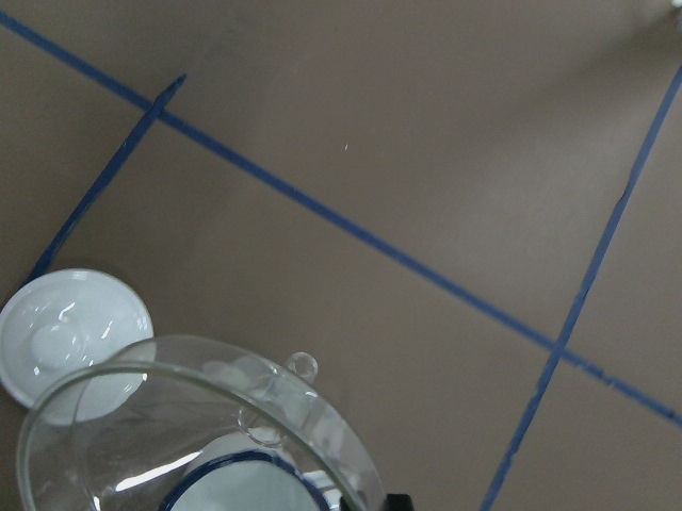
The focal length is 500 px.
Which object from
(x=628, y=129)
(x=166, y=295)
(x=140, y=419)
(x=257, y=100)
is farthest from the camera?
(x=628, y=129)

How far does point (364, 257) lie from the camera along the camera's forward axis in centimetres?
42.1

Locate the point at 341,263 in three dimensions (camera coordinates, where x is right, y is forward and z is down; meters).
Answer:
(0.000, 0.416, 0.004)

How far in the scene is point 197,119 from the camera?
0.406 metres

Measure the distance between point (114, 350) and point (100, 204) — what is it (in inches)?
4.44

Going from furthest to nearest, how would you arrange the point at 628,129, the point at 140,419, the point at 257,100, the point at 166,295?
the point at 628,129
the point at 257,100
the point at 166,295
the point at 140,419

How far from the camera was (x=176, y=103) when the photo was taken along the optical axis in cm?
40.4

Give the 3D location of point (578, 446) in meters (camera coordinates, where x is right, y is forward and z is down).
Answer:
(0.209, 0.438, 0.167)

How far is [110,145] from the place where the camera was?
1.279 feet

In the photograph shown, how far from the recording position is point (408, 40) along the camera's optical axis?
452 millimetres

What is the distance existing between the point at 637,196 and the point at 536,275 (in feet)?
0.451

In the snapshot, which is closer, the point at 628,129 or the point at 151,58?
the point at 151,58

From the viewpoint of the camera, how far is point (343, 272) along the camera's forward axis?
415 mm

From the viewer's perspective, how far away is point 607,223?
47.0 centimetres

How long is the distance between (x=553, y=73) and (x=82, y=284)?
457 millimetres

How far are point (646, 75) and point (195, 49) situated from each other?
0.439 m

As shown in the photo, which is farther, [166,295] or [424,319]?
[424,319]

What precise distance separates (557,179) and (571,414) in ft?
0.705

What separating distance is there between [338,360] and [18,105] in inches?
12.55

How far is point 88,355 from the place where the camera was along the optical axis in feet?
1.188

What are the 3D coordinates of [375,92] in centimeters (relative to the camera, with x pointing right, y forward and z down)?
(3.0, 43.9, -14.8)

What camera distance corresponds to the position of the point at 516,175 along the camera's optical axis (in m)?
0.457

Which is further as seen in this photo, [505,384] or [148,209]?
[505,384]
